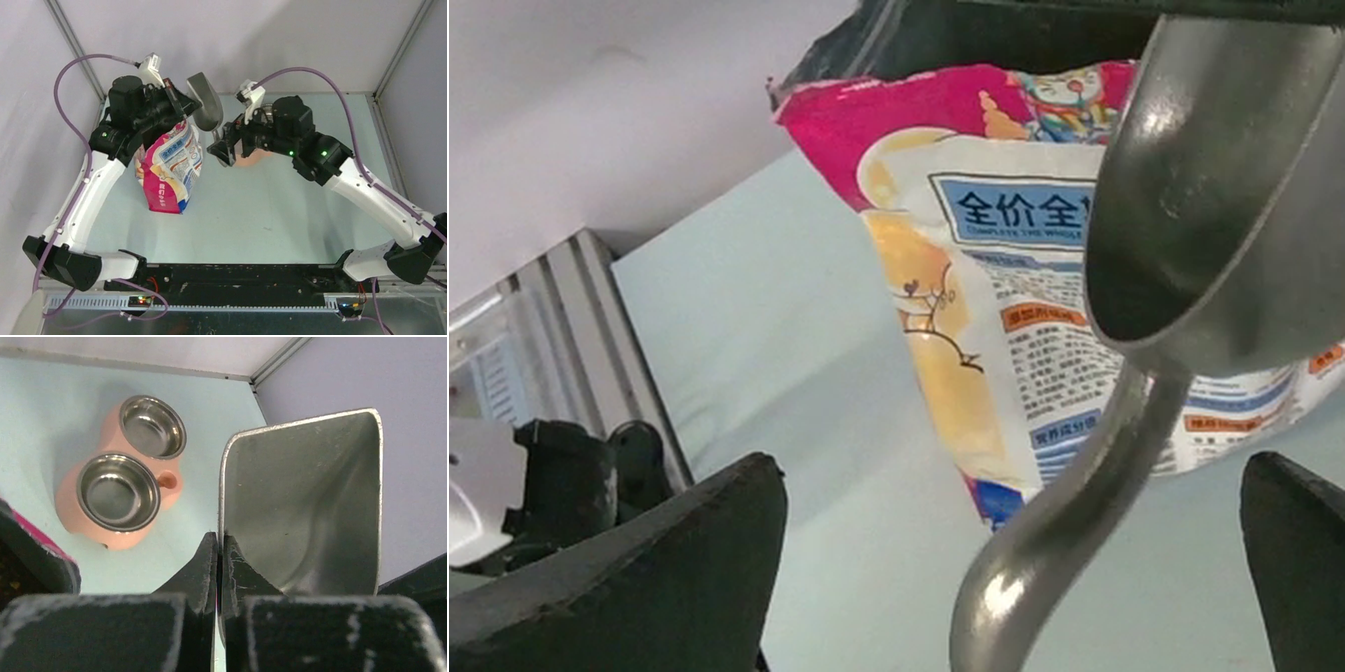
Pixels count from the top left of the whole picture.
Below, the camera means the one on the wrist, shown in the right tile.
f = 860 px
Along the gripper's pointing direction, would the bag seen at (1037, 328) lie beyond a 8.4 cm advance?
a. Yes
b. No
a

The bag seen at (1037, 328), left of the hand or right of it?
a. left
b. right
b

